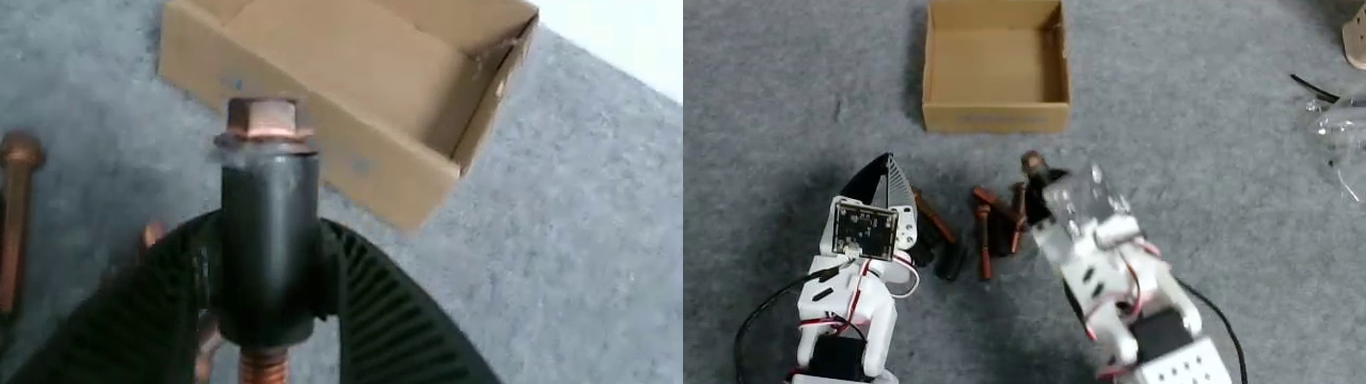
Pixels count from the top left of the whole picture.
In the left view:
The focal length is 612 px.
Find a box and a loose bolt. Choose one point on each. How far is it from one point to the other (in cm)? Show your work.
Box: at (354, 59), depth: about 36.7 cm
Loose bolt: at (14, 209), depth: about 24.1 cm
Offset across the image: about 16.0 cm
Depth offset = 36.7 - 24.1 = 12.6 cm
Distance = sqrt(offset across the image^2 + depth offset^2) = sqrt(16.0^2 + 12.6^2) = 20.4 cm
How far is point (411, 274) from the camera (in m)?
0.279
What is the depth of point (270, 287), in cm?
11.7
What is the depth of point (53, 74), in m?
0.301
